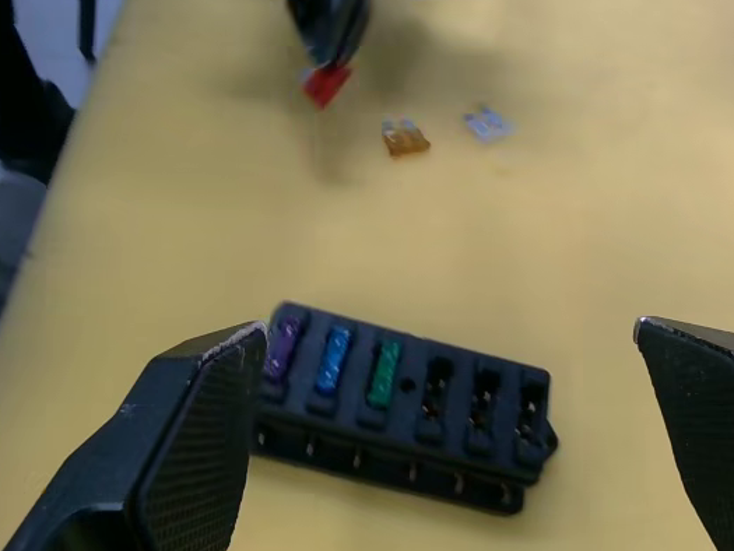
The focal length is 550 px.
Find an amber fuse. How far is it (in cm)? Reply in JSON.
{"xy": [404, 137], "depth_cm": 24.1}
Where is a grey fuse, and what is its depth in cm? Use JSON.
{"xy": [487, 123], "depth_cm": 25.8}
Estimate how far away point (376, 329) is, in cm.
17.3
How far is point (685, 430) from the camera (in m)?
0.09
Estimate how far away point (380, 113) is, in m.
0.25
